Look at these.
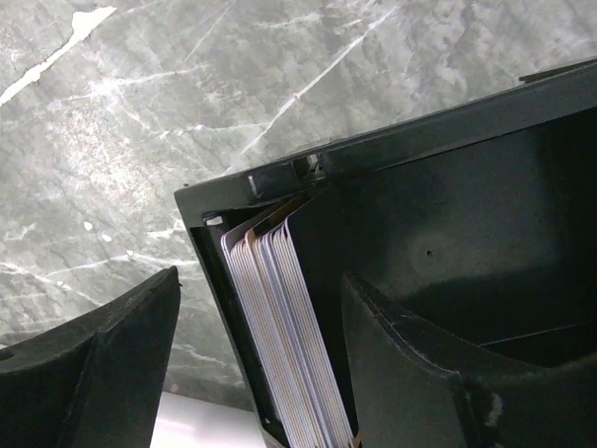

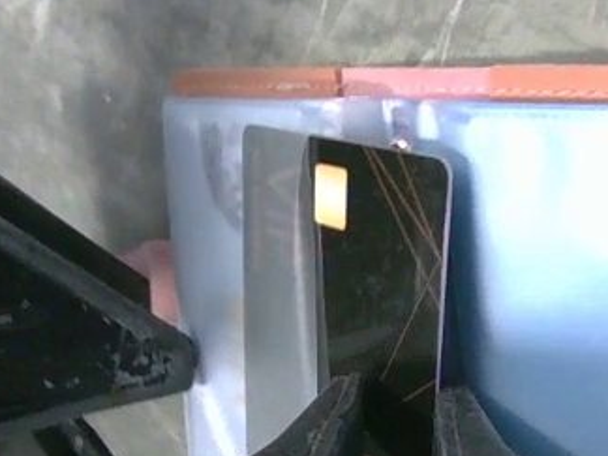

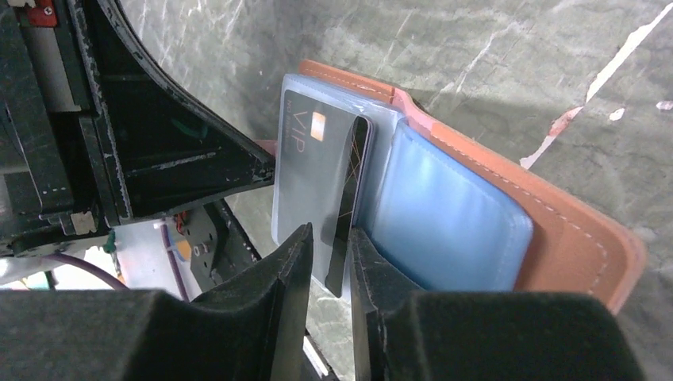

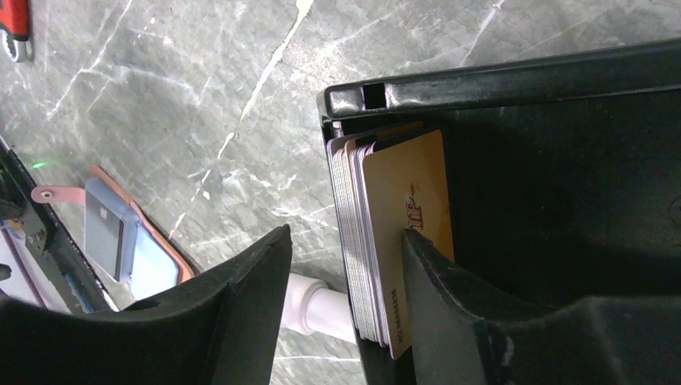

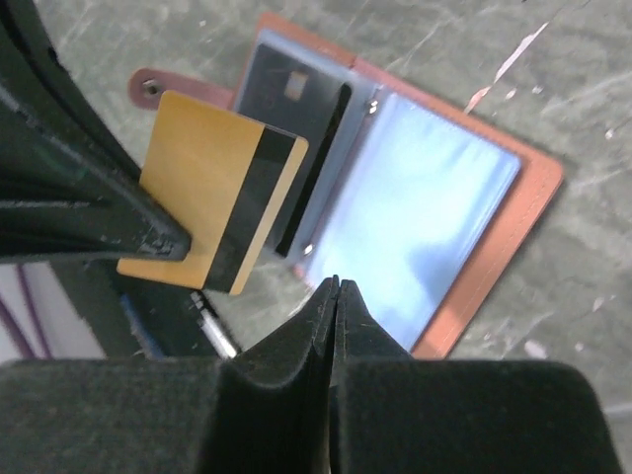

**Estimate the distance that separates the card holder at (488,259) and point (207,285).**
12.2cm

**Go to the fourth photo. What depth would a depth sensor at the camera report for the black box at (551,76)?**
9.1cm

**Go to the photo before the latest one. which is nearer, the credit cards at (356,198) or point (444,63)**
The credit cards at (356,198)

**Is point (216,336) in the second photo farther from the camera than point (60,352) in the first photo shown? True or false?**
True

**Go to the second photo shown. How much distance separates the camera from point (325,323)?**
15.5cm

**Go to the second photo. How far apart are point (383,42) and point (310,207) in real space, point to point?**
3.4cm

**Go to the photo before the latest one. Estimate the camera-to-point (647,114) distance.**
13.0cm

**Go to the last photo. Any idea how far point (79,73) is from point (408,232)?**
28.5cm

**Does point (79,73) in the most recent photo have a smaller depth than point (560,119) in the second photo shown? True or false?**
False

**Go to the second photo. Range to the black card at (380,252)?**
14.1cm

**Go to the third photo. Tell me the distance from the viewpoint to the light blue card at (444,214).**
10.9cm

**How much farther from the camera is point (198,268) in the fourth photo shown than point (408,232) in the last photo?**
15.9cm

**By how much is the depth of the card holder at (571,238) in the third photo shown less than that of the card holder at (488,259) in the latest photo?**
6.7cm

